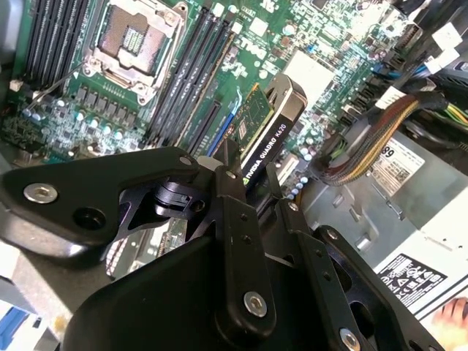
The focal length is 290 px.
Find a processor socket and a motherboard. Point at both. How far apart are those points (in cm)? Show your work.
Processor socket: pixel (140, 31), depth ≈ 26.0 cm
Motherboard: pixel (115, 76), depth ≈ 27.8 cm
Difference across the image ≈ 4.6 cm
Depth difference = 27.8 - 26.0 = 1.8 cm
Total distance = √(difference across the image² + depth difference²) = √(4.6² + 1.8²) = 4.9 cm
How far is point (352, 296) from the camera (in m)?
0.099
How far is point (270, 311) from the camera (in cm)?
6.4
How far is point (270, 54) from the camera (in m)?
0.275
